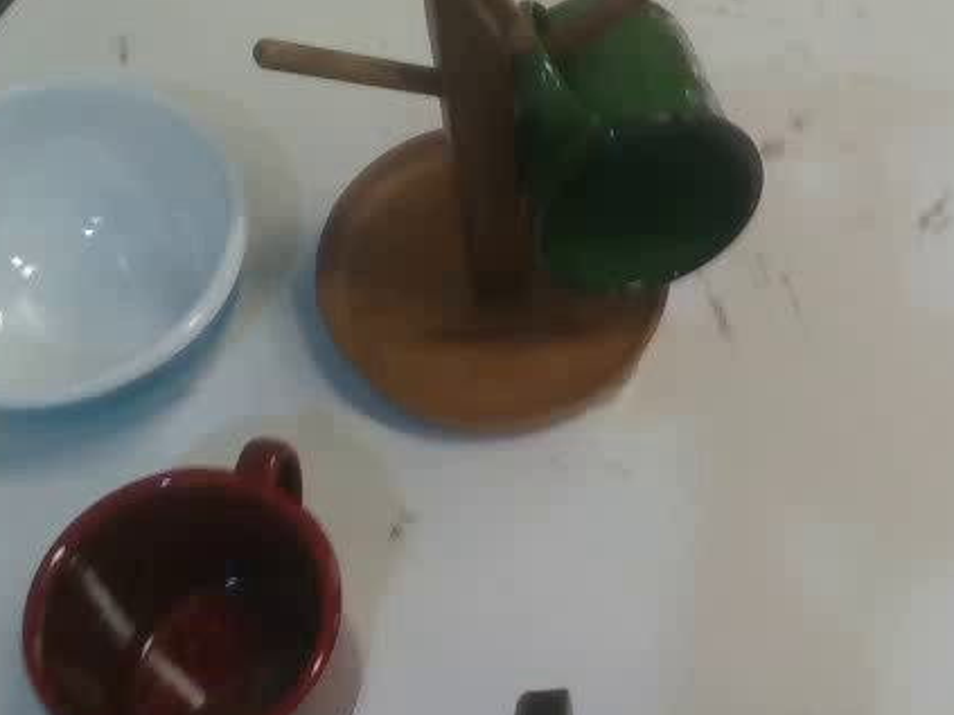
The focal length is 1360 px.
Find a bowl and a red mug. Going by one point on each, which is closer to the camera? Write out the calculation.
Bowl: pixel (57, 242), depth ≈ 57.1 cm
Red mug: pixel (181, 619), depth ≈ 51.8 cm
Depths: 51.8 < 57.1
Closer to the camera: red mug
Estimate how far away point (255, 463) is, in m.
0.48
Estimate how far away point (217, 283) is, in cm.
51.1
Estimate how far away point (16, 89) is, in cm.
55.0
